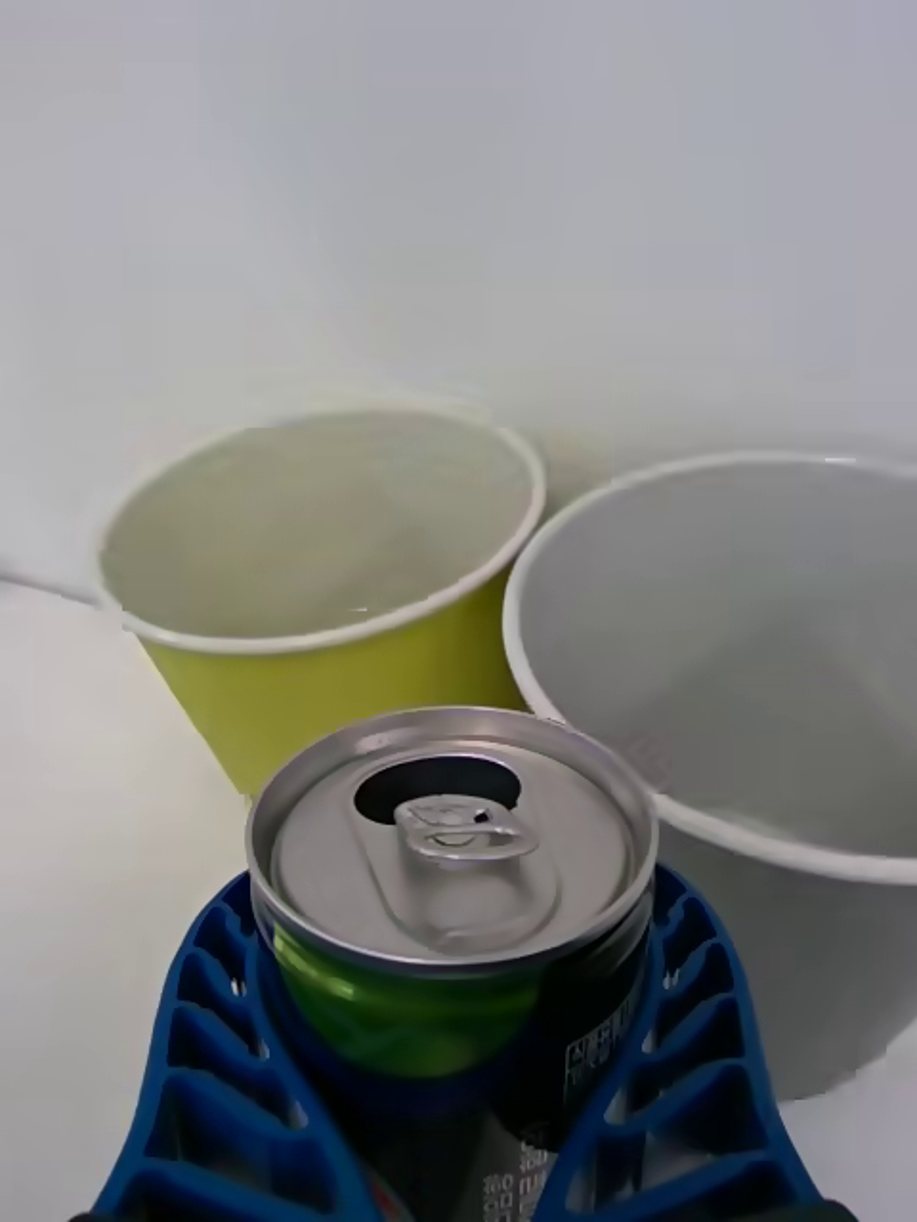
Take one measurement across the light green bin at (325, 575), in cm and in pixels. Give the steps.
True span ~ 17.0 cm
Edge pixels: (145, 649), (541, 515)
Span in the image = sqrt((541 - 145)**2 + (649 - 515)**2) = 418 px
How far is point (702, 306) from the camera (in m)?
0.310
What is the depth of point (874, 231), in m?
0.266
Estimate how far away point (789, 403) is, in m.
0.320
